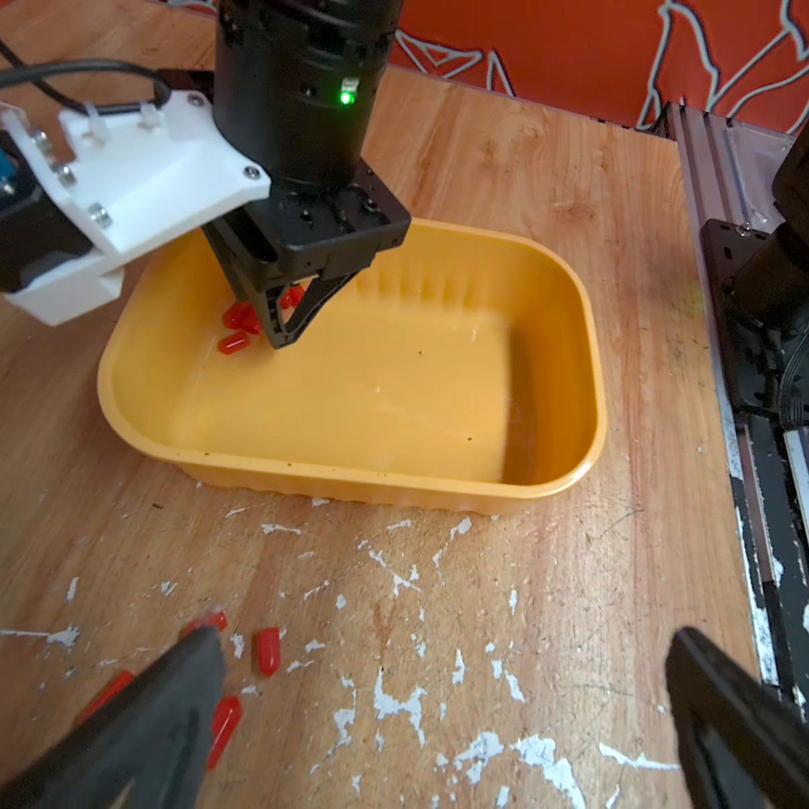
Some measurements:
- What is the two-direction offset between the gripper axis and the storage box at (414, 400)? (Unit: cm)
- left: 1.5 cm, then down: 5.0 cm
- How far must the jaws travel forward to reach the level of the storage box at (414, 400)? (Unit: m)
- 0.198 m
